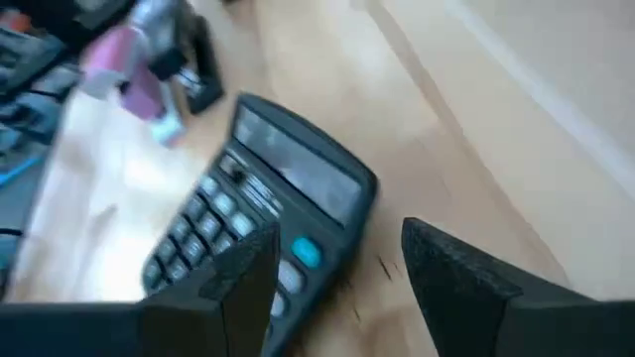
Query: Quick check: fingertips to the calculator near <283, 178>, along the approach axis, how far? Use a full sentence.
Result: Only counting the approach direction, the calculator near <283, 178> is forward of the fingertip plane by 5.2 cm.
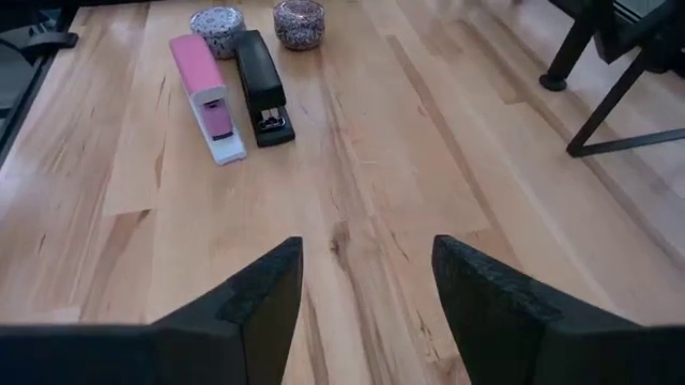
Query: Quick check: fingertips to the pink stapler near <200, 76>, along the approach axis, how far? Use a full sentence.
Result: Only counting the approach direction, the pink stapler near <200, 76> is forward of the fingertip plane by 19.2 cm.
